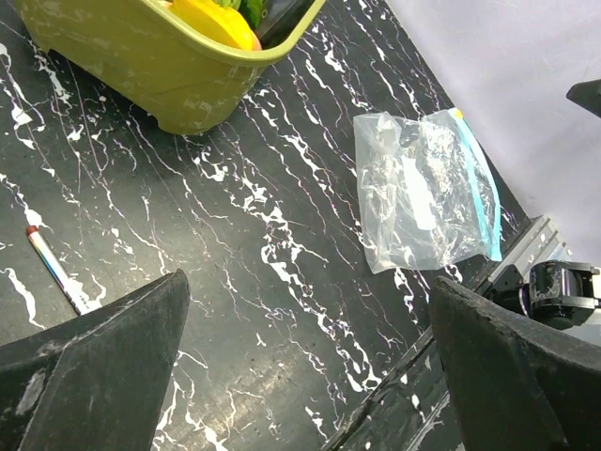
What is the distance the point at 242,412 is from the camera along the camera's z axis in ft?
1.319

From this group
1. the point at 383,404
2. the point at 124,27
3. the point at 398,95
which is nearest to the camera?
the point at 124,27

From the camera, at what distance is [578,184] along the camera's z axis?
73.0 centimetres

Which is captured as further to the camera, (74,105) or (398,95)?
(398,95)

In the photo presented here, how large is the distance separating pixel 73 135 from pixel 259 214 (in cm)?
21.1

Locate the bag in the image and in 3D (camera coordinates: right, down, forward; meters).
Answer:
(423, 193), at (0.196, -0.052, 0.643)

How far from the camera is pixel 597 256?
76.4cm

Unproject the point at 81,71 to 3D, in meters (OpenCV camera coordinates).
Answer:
(-0.237, -0.166, 0.444)

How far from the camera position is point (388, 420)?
1.564 ft

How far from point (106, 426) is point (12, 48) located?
1.530 feet

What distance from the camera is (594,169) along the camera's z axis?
2.302 feet

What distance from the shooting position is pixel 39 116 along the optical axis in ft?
1.334

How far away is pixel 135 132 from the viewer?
450mm

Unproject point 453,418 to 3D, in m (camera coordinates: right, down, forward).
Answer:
(0.200, 0.252, 0.519)

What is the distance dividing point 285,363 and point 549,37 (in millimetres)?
677

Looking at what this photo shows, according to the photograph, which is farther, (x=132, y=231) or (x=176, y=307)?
(x=132, y=231)

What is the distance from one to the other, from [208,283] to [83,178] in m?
0.161

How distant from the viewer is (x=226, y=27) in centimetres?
39.2
